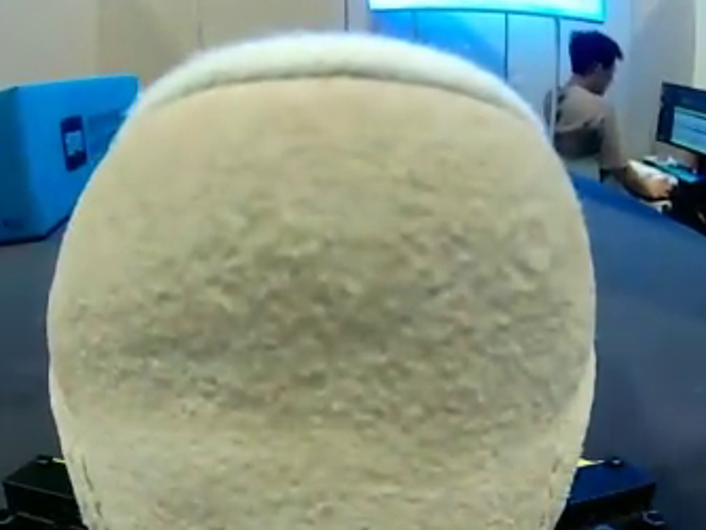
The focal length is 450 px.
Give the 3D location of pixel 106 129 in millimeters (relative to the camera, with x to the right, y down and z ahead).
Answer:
(-308, -172, 484)

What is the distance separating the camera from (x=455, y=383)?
0.150 ft

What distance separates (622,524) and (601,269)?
26.8 centimetres

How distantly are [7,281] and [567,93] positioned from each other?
6.479 feet

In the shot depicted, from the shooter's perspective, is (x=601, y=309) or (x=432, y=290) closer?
(x=432, y=290)

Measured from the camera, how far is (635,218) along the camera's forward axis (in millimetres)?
399

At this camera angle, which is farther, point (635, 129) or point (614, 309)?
point (635, 129)

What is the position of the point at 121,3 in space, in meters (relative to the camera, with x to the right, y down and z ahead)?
(-1.340, -1.553, 2.043)

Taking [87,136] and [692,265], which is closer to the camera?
[692,265]

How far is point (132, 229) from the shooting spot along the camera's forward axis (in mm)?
43

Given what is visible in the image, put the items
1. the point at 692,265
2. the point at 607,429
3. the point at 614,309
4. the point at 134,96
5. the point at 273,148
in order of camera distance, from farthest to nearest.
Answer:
the point at 134,96 > the point at 692,265 > the point at 614,309 > the point at 607,429 > the point at 273,148

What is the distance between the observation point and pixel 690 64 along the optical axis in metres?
1.97

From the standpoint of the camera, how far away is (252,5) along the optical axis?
204.1 cm

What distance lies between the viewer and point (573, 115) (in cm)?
163.0

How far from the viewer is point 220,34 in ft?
6.93

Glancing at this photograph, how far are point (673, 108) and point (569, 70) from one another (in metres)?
0.85

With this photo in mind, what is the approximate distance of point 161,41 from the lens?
2.13m

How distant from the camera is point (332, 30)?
207.8 cm

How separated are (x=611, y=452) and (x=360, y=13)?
7.642 ft

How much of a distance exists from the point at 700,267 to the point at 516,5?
1718 mm

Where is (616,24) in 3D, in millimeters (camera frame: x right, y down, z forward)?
(1474, -1329, 1901)

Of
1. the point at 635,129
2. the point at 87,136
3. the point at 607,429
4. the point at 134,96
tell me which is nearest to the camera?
the point at 607,429

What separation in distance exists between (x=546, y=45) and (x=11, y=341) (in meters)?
2.39
